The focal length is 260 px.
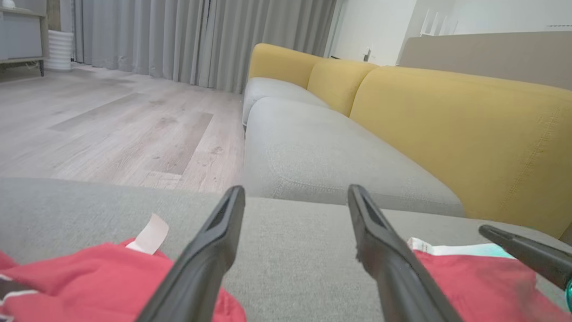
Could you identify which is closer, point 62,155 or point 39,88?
point 62,155

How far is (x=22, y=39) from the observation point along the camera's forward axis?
1.929 metres

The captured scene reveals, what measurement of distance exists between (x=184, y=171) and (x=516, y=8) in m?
1.809

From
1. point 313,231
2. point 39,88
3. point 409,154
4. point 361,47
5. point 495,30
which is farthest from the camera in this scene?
point 361,47

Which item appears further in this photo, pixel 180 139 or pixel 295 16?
pixel 295 16

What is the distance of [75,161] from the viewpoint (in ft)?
3.580

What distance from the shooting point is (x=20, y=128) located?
1250 millimetres

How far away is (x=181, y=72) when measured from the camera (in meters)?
3.339

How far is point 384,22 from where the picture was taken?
6.628 ft

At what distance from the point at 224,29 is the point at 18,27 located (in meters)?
1.897

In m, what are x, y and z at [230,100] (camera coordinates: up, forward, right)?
(0.666, 2.966, -0.608)

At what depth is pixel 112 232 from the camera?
265mm

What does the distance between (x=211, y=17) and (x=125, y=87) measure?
1.376 metres

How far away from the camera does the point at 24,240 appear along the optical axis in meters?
0.232

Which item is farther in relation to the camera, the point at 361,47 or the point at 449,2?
the point at 361,47

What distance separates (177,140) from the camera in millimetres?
1542

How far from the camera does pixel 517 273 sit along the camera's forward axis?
0.245 metres

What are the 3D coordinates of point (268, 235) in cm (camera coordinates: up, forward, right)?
(-8.7, 30.6, -2.0)

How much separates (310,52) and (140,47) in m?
2.043

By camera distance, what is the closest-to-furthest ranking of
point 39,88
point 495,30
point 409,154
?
point 409,154 < point 495,30 < point 39,88

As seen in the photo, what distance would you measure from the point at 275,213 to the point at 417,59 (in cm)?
164.1

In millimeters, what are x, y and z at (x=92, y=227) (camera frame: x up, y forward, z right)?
(-67, 266, -196)

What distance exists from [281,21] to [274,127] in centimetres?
286.6
